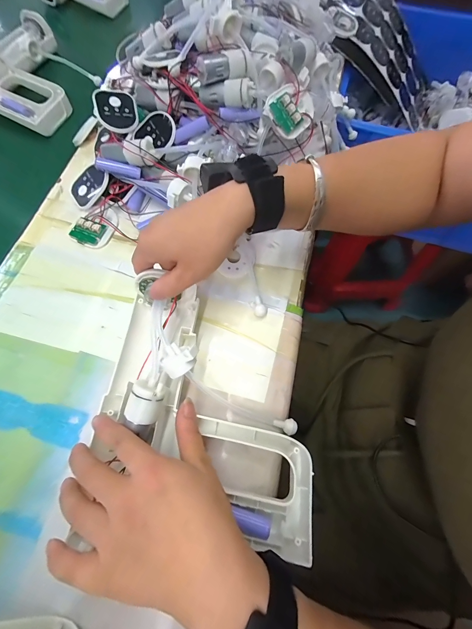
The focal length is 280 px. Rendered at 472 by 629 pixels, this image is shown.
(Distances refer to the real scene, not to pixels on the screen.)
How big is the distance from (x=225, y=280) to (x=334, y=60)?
14.55 inches

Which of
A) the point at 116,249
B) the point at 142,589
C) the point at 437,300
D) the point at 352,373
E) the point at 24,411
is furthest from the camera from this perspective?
the point at 437,300

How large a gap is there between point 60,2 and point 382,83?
2.153 ft

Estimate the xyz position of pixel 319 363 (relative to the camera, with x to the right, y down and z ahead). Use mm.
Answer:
(136, 80, 453)

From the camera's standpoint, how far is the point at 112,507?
0.592 feet

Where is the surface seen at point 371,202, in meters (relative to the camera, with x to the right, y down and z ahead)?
(0.120, -0.099, 0.245)

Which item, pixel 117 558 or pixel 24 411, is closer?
pixel 117 558

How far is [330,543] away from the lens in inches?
15.97

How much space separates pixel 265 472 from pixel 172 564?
107mm

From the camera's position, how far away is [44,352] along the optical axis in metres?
0.281

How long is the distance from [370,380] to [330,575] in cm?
28.6

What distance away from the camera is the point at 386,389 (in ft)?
1.038

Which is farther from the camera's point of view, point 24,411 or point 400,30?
point 400,30

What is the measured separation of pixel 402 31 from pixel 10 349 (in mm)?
843

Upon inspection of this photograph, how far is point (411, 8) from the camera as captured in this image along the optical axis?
58.5 centimetres

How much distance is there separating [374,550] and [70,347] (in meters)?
0.490

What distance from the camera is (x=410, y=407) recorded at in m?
0.301

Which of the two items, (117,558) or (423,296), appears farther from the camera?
(423,296)

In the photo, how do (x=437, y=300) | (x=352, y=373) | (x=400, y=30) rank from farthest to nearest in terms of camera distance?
(x=437, y=300) → (x=400, y=30) → (x=352, y=373)

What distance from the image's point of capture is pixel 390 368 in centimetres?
32.9

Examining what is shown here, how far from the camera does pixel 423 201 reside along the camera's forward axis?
0.236 metres

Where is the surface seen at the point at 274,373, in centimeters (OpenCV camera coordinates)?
(3.9, 5.9, 27.8)

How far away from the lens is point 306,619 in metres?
0.171
